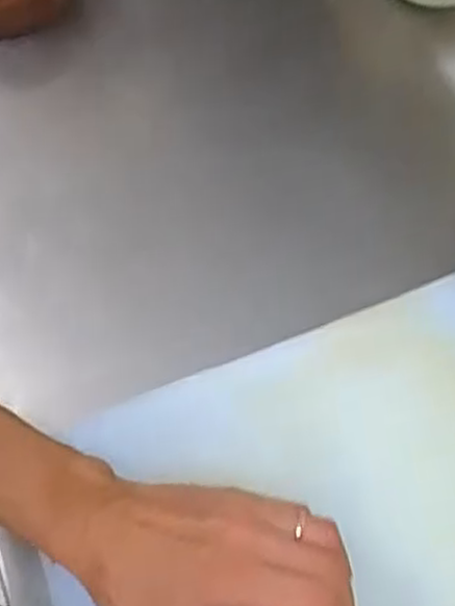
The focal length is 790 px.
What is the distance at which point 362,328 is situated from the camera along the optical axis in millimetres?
496

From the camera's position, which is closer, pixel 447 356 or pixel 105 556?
pixel 105 556

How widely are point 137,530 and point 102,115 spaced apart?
0.386 metres

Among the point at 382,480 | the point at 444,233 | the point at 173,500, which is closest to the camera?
the point at 173,500

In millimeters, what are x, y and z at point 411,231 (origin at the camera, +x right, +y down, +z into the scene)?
(142, -55, 604)

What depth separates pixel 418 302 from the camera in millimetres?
499

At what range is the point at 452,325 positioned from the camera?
47.6 centimetres

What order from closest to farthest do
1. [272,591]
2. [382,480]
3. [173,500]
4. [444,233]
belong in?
1. [272,591]
2. [173,500]
3. [382,480]
4. [444,233]

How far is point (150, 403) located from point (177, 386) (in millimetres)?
20

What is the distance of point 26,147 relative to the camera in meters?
0.660

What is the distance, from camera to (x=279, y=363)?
1.615 ft

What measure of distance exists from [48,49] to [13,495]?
1.445 ft

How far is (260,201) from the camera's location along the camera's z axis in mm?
640

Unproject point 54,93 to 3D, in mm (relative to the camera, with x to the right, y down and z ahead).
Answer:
(-149, -181, 680)

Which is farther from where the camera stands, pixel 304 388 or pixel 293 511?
pixel 304 388

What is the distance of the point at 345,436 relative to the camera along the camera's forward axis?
1.554 feet

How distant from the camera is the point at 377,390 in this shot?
47.6cm

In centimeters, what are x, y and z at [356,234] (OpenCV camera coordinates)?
(10.2, -5.4, 62.4)

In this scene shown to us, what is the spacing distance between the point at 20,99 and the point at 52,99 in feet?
0.115

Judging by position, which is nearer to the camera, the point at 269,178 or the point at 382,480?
the point at 382,480

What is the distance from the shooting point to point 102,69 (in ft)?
2.191

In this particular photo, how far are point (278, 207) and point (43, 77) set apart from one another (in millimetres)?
242
